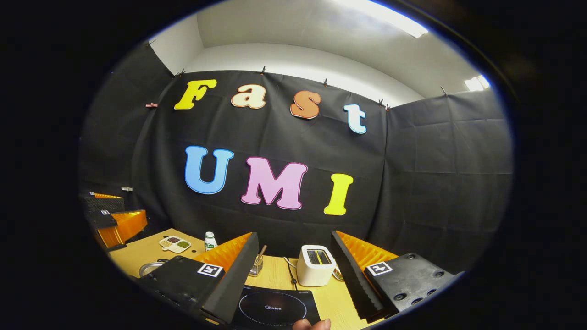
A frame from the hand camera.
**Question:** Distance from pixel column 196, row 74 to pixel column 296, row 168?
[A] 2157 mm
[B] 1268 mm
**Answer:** [B] 1268 mm

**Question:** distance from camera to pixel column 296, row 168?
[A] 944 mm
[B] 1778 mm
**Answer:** [A] 944 mm

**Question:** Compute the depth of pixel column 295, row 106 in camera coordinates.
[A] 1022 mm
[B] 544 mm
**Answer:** [A] 1022 mm

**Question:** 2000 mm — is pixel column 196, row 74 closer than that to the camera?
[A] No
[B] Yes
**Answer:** [B] Yes

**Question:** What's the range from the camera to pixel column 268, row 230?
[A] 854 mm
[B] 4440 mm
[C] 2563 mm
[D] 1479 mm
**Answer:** [A] 854 mm

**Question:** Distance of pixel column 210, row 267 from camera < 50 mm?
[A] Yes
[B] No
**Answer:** [B] No

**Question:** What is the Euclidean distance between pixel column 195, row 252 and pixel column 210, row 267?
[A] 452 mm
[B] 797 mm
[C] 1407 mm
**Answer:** [B] 797 mm

